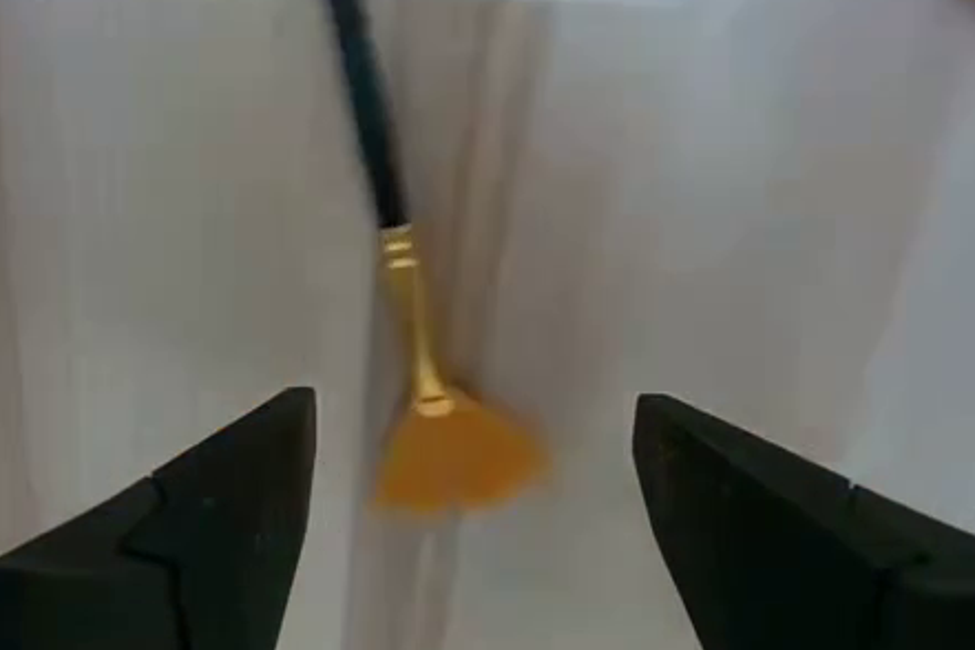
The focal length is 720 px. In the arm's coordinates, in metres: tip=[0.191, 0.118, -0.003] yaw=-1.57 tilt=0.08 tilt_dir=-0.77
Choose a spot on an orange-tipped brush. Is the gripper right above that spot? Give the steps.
Orange-tipped brush: at (463, 460)
Going straight down, the gripper lands at: (468, 378)
Gap right in the picture ≈ -0.001 m
Gap up in the picture ≈ -0.016 m
Picture right, in the arm's axes = (cos(yaw), sin(yaw)) = (cos(-1.57), sin(-1.57)) = (0.001, -1.000)
Picture up, in the arm's axes = (-sin(yaw), cos(yaw)) = (1.000, 0.001)
Move = gap right × picture right + gap up × picture up = -0.001 × (0.001, -1.000) + (-0.016) × (1.000, 0.001) = (-0.016, 0.001) m
Target = tip + move = (0.191, 0.118) + (-0.016, 0.001) = (0.175, 0.119) m
Distance to move = √((-0.016)² + 0.001²) = 0.016 m
Lined up (within 0.02 m)? 0.016 < 0.02, so yes
